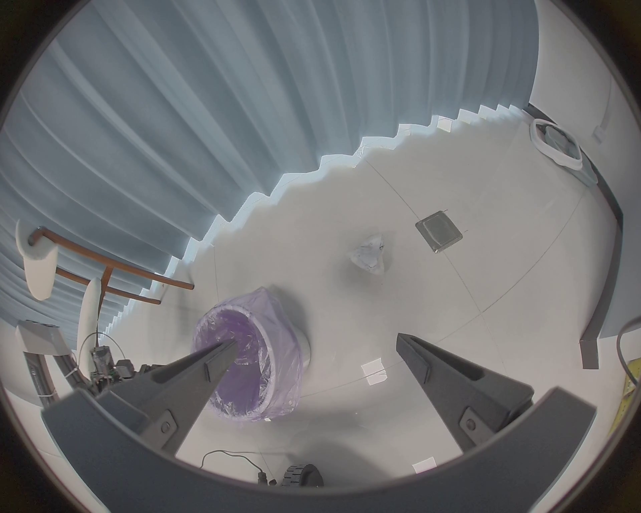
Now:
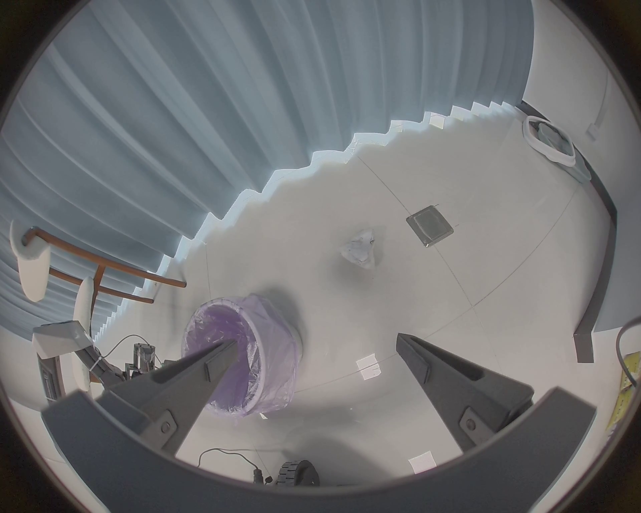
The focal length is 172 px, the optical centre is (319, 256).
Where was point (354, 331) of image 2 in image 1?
[362, 336]
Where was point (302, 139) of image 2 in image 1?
[311, 143]
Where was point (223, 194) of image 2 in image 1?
[232, 197]
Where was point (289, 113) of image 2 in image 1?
[298, 117]
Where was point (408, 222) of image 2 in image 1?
[417, 228]
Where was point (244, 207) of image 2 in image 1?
[253, 210]
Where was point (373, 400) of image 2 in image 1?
[379, 406]
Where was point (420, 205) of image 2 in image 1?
[429, 211]
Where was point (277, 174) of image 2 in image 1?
[285, 177]
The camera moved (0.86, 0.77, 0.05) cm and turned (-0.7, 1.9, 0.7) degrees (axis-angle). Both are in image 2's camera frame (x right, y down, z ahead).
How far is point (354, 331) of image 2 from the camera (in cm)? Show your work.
Same point in image 1: (362, 336)
Lens distortion: small
With the camera's turn undone = (362, 336) rotated by (0.7, -1.9, -0.7) degrees = (357, 332)
Shift in x = 357 - 354 = 3 px, too small to triangulate
Depth ~ 44.5 cm
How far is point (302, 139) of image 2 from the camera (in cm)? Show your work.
Same point in image 1: (311, 143)
Lens distortion: too large to triangulate
Depth ~ 58.5 cm
